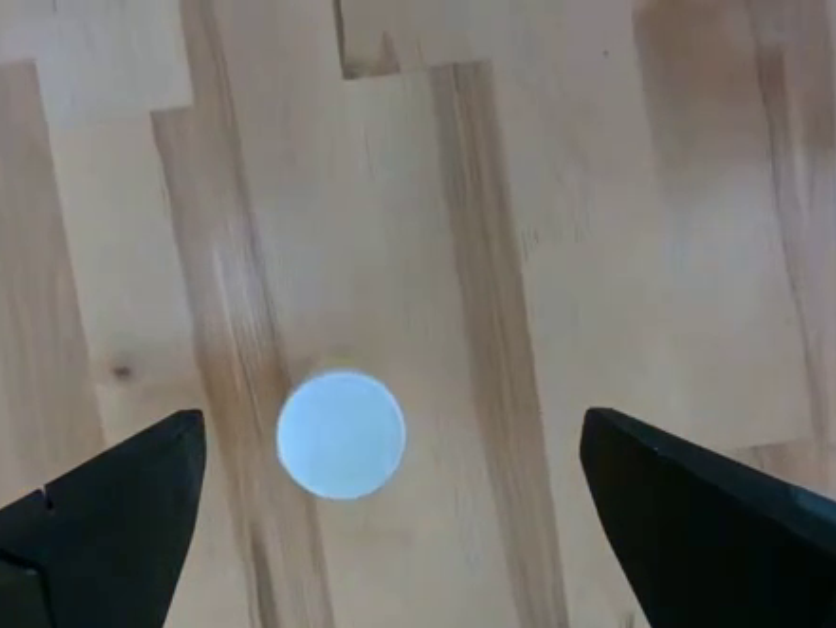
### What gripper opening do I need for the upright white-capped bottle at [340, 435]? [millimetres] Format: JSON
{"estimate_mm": 27}

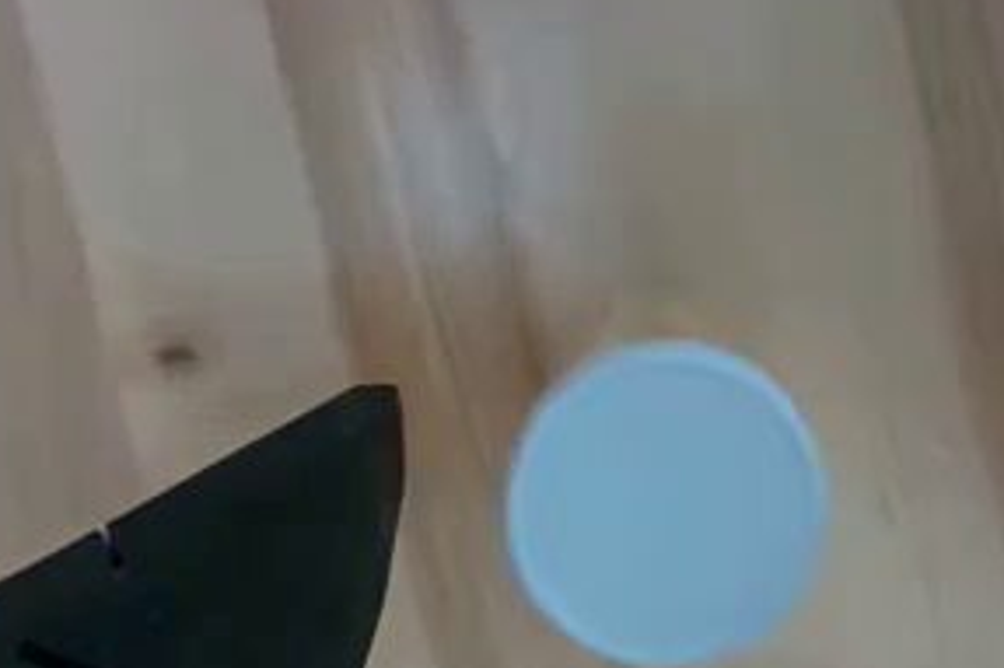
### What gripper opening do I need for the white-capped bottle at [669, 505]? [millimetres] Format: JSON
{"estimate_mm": 26}

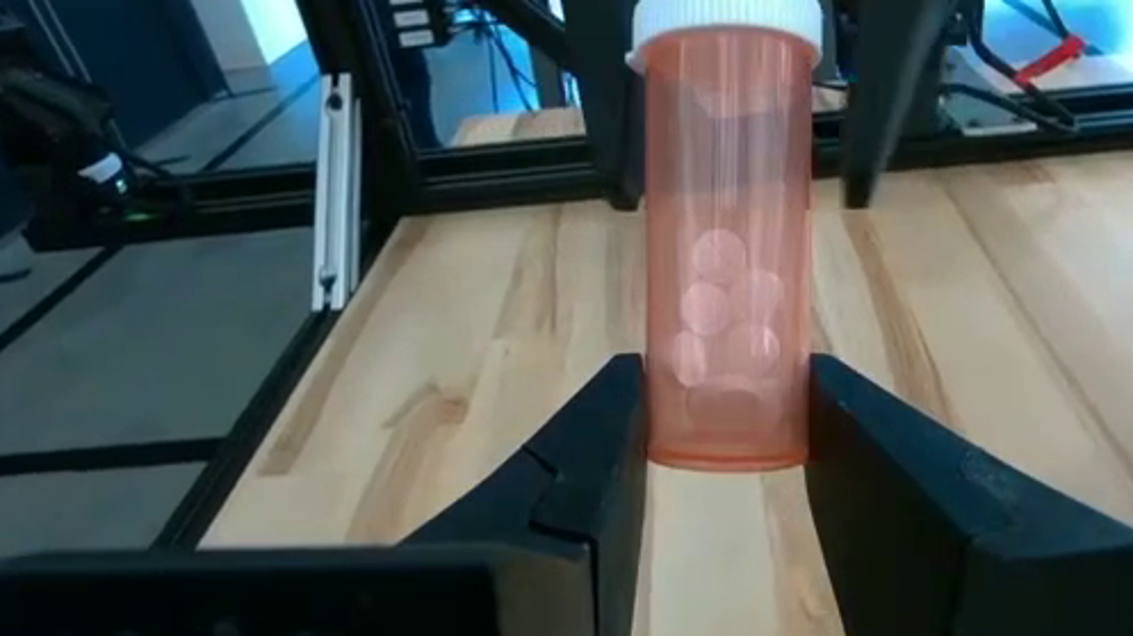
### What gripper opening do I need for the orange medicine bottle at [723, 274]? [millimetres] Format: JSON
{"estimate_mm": 21}

